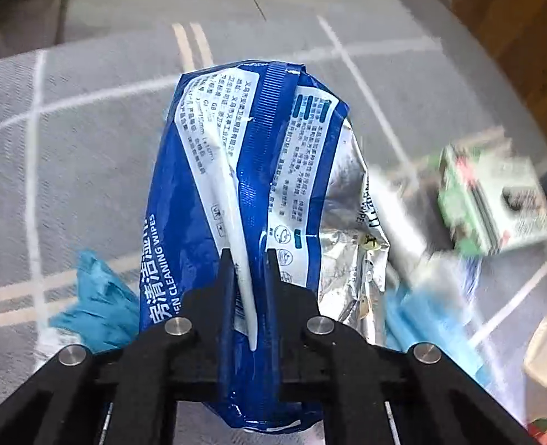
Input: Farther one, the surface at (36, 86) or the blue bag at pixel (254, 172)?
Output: I'd go with the surface at (36, 86).
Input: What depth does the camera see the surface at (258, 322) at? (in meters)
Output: The surface at (258, 322) sits about 0.113 m away.
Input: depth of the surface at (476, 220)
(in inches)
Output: Estimated at 6.9 in.
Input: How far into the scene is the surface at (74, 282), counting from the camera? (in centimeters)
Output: It's about 15.5 cm away.
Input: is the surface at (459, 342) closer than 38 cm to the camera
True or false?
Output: True.
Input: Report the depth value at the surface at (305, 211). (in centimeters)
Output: Close to 12.4 cm.
